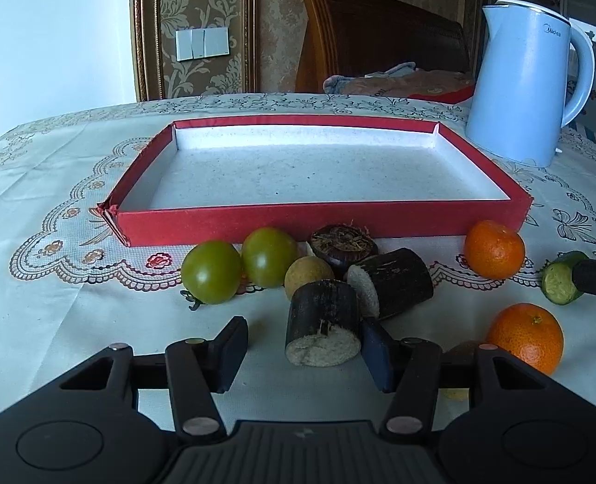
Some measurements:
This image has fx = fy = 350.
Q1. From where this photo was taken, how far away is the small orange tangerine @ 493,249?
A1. 195 mm

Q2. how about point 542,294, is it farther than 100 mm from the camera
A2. Yes

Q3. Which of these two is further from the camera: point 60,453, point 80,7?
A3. Point 80,7

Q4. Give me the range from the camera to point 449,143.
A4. 358 mm

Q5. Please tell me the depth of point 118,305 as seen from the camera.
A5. 181 mm

